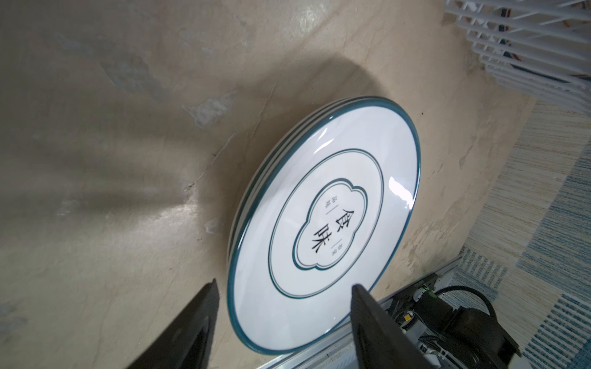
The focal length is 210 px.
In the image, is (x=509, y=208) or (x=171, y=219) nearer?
(x=171, y=219)

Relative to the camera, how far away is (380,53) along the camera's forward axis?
0.550 ft

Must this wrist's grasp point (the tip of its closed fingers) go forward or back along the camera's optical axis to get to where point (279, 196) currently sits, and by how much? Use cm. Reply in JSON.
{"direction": "forward", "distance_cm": 3.0}

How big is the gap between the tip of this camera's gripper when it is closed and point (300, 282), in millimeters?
88

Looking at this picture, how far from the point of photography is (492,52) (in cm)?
24.1

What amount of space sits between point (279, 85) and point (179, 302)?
0.499 feet

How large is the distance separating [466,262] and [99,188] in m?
0.88

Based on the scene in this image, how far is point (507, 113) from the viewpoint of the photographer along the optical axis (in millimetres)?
402

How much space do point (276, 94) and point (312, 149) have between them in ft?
0.13

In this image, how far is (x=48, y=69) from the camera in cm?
7.8

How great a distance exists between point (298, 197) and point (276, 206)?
23mm

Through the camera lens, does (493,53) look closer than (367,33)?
No

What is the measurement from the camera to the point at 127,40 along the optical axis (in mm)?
87

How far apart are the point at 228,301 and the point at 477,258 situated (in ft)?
2.62

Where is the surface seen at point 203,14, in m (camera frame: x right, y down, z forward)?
(-0.039, -0.073, 0.098)

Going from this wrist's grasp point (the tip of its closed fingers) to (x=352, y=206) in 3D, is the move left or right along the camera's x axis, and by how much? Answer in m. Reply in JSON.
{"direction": "right", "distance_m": 0.060}

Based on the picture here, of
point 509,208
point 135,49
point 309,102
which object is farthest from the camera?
point 509,208

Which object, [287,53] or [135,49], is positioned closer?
[135,49]

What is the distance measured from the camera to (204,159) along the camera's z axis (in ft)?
0.39

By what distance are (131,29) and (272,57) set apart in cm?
6.7

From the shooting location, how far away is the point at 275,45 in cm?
12.0

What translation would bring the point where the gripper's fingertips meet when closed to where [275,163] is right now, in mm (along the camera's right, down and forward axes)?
(-6, -59, 18)

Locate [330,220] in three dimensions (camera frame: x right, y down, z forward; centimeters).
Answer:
(3.8, 3.3, 17.7)

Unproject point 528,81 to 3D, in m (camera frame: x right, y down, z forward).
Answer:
(0.314, -0.118, 0.267)

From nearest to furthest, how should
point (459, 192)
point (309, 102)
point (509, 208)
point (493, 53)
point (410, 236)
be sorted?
1. point (309, 102)
2. point (493, 53)
3. point (410, 236)
4. point (459, 192)
5. point (509, 208)

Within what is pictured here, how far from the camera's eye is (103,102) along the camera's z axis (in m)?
0.09

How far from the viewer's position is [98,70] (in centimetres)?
8.5
